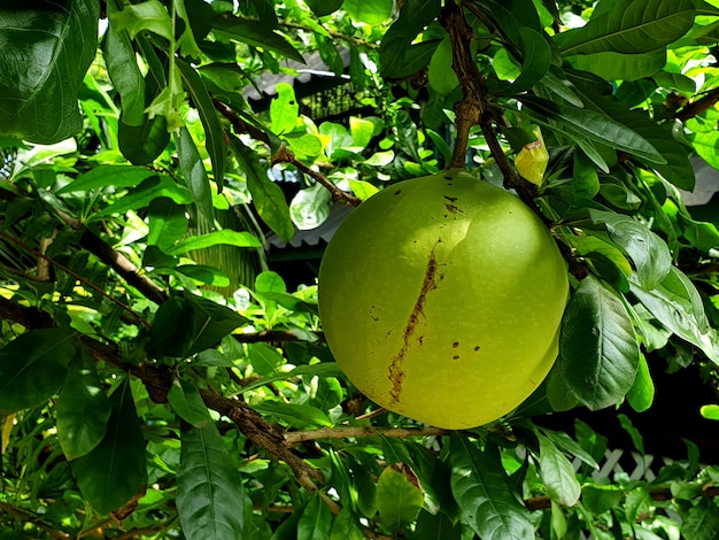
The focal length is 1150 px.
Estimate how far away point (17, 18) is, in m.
0.560
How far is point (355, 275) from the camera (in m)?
0.754
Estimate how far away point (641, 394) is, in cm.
87.3
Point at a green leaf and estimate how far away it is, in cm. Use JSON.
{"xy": [114, 457], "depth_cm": 87.7}
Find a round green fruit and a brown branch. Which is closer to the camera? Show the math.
Round green fruit: pixel (445, 299), depth ≈ 72.7 cm
Brown branch: pixel (360, 432), depth ≈ 98.6 cm
Depths: 72.7 < 98.6
Closer: round green fruit
